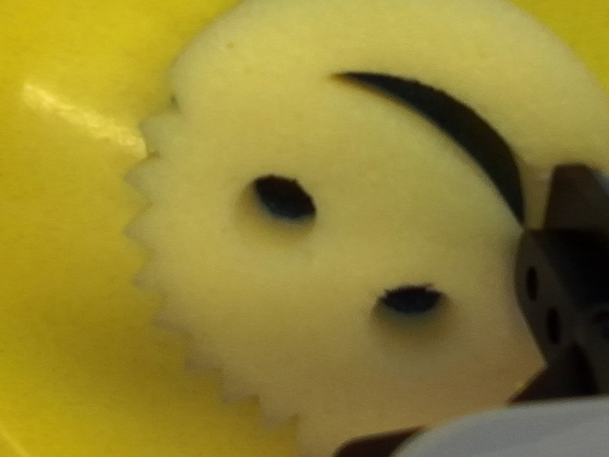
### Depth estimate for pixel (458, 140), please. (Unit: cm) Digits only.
15.7

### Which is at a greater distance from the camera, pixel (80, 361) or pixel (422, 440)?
pixel (80, 361)

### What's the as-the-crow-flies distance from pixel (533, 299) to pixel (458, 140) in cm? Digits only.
3.4

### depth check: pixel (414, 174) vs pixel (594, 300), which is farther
pixel (414, 174)

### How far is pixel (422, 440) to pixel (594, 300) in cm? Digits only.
5.7

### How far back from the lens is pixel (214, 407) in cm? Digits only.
22.3

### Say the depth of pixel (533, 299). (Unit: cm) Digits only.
14.4

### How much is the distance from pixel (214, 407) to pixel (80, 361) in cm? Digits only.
3.8

